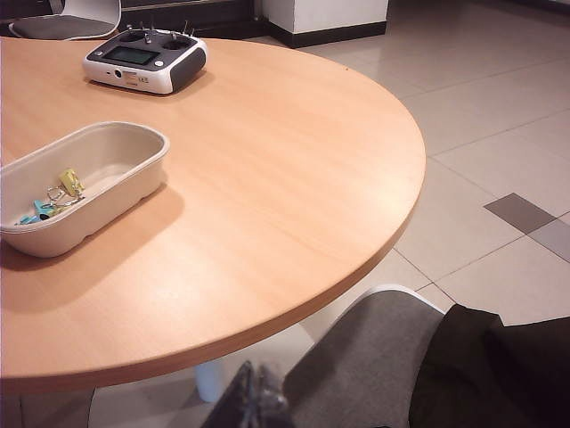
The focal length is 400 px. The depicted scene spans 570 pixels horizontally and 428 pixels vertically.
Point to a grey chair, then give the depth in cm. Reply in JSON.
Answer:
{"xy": [375, 366], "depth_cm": 60.2}

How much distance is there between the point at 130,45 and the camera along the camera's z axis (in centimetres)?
68.0

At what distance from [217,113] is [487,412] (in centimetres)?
54.5

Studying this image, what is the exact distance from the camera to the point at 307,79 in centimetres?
72.4

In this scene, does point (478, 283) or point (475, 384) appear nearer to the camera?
point (475, 384)

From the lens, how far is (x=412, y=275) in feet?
4.660

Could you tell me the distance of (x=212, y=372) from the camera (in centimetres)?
104.5

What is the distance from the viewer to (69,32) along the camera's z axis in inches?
75.15

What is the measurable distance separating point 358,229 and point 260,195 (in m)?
0.115

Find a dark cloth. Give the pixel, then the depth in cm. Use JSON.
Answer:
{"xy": [499, 366], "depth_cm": 54.9}

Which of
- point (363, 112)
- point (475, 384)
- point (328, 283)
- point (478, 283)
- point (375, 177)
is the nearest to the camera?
point (328, 283)

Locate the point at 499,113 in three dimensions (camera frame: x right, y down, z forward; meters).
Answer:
(1.280, -0.606, 2.494)

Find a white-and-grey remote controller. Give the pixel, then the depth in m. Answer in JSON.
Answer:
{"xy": [144, 61], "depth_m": 0.643}

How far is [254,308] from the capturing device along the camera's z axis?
0.329 m

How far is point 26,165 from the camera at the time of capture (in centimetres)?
40.0

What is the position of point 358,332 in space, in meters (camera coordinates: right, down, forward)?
(0.109, 0.190, 0.647)

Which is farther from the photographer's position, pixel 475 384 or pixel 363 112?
pixel 363 112

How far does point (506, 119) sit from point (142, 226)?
2560mm

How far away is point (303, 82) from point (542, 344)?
527mm

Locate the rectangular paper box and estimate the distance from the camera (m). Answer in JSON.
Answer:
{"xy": [80, 183], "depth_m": 0.444}

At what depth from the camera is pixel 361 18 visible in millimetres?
3576
